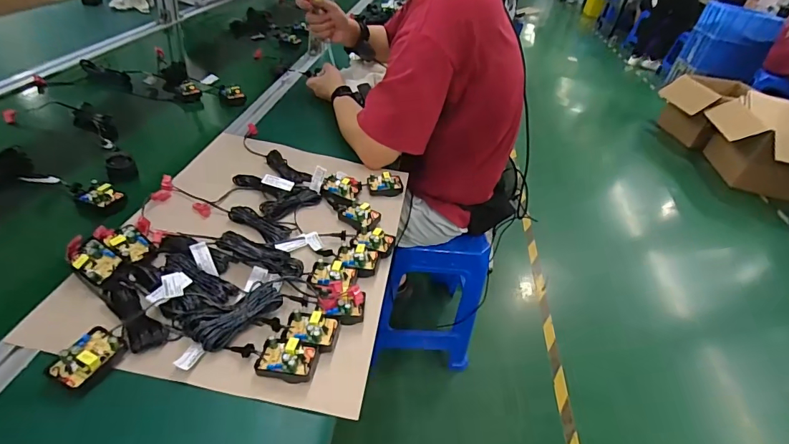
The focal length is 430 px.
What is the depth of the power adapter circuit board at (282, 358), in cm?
44.5
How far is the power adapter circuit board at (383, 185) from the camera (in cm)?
74.2
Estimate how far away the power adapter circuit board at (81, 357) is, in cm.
40.8
